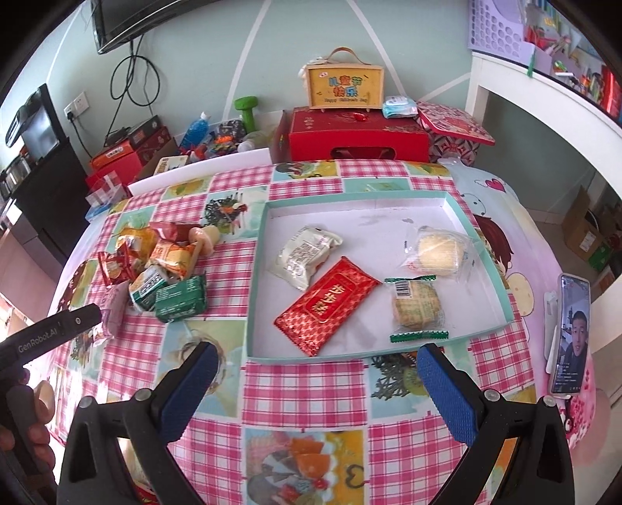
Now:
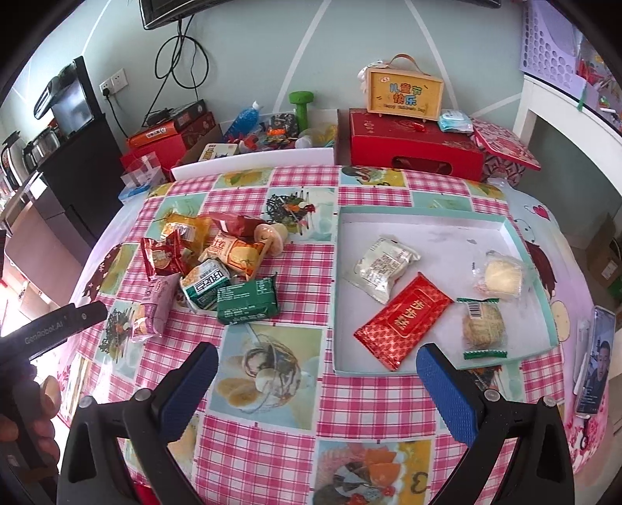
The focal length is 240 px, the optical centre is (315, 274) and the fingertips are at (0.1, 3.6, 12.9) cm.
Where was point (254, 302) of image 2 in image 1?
[184, 300]
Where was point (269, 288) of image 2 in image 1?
[197, 286]
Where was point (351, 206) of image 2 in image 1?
[278, 201]
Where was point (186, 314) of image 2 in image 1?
[136, 317]
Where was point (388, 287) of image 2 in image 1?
[306, 274]
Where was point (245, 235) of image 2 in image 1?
[182, 240]
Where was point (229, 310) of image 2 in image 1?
[165, 308]
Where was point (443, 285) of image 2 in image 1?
[370, 267]
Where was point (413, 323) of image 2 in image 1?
[332, 308]
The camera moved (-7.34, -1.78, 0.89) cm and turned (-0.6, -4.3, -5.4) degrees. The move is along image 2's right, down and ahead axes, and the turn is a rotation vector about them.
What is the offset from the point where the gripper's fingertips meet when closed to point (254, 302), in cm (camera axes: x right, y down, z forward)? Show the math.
In image 1: (184, 300)
Lens distortion: too large to triangulate
Depth by eye ≈ 26.3 cm
Right of the camera ≈ -6.9 cm
Down from the camera ≈ 3.3 cm
Offset = (right, down, depth) - fingertips = (-6.9, 3.3, 26.3) - (0.1, 3.6, 12.9) = (-7.0, -0.3, 13.4) cm
Between the fingers? no
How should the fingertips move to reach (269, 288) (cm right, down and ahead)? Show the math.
In image 1: (197, 286)
Lens distortion: too large to triangulate
Depth by eye ≈ 27.4 cm
Right of the camera ≈ -5.4 cm
Down from the camera ≈ 1.7 cm
Offset = (right, down, depth) - fingertips = (-5.4, 1.7, 27.4) - (0.1, 3.6, 12.9) = (-5.5, -1.9, 14.5) cm
Between the fingers? no
